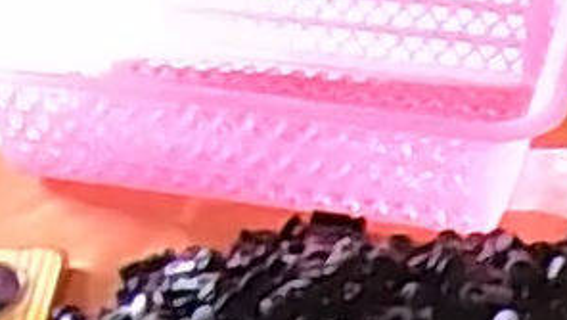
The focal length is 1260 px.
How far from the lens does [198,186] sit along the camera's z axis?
0.637m

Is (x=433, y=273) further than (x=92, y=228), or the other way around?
(x=92, y=228)

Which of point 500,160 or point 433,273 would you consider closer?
point 433,273

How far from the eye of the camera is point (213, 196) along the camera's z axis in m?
0.638

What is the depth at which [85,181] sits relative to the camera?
2.142ft

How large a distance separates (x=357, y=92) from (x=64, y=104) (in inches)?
7.40

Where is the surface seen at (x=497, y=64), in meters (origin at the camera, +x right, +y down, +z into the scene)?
(0.124, -0.056, 0.732)

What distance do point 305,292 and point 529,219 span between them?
0.564 ft

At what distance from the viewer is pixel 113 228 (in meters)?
0.627

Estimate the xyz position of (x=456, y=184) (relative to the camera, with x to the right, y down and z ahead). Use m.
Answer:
(0.081, 0.012, 0.586)

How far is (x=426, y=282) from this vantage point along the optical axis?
0.485m

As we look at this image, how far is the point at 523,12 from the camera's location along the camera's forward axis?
72.0 centimetres

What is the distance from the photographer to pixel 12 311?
0.558m

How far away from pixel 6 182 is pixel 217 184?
0.113 metres

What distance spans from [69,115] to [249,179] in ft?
0.305

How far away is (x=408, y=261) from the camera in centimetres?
50.5

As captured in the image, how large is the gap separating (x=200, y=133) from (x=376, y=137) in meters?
0.085

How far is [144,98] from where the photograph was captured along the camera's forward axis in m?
0.600

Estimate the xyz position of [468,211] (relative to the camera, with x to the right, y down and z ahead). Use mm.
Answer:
(87, 24, 593)
